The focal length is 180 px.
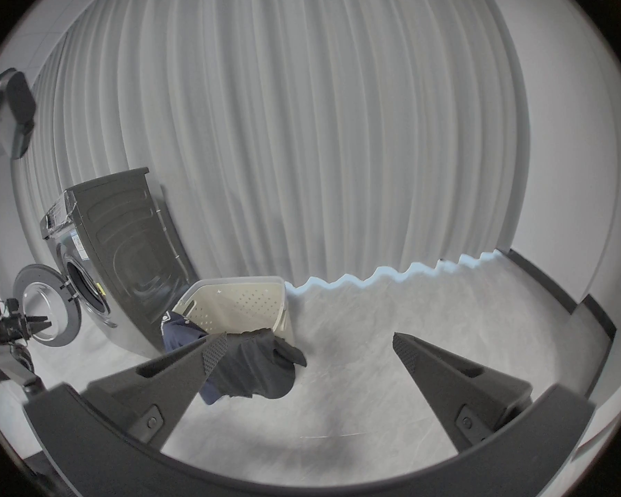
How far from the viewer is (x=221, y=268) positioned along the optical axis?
42.05 inches

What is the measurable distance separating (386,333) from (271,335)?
22.37 inches

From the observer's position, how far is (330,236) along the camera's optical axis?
91.3 cm

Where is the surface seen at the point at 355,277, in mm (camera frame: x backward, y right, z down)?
(-1104, 278, 184)

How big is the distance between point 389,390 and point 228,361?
1.798 feet

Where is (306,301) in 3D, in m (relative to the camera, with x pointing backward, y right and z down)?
(-0.973, -0.020, 0.294)

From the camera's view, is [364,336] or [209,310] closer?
[209,310]

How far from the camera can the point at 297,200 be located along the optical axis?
84.1 centimetres

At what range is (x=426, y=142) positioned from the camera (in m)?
0.70

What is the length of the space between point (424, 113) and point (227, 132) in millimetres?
898

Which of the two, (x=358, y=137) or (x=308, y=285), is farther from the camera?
(x=308, y=285)

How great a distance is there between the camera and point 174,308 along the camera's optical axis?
496 millimetres

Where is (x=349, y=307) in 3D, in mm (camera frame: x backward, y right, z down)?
(-899, 204, 304)

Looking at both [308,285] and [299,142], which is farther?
[308,285]

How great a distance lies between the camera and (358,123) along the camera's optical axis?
2.157 ft

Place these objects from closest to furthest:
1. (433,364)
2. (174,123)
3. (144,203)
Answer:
(433,364) < (144,203) < (174,123)

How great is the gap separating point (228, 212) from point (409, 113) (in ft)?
3.35

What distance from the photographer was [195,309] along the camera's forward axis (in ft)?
1.93

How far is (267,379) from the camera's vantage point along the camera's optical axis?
1.323 feet

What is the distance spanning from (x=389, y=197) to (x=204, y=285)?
0.91 m

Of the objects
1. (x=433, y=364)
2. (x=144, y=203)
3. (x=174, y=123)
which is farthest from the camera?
(x=174, y=123)

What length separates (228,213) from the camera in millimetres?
910

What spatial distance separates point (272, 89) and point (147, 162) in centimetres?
72.5
